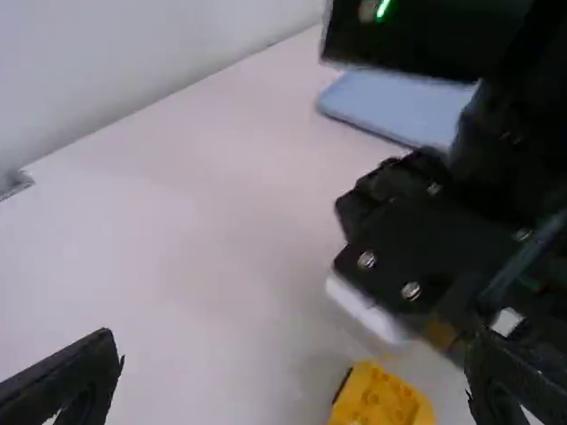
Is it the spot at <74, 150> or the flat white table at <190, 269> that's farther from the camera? spot at <74, 150>
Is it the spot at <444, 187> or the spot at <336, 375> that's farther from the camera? spot at <336, 375>
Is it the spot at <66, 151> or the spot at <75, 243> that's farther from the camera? spot at <66, 151>
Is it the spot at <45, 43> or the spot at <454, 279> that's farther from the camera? spot at <45, 43>
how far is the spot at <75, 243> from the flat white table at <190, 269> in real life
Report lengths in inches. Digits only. 4.1
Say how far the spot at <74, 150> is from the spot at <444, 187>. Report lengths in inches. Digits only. 15.5
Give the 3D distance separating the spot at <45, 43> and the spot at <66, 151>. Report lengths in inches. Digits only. 4.3
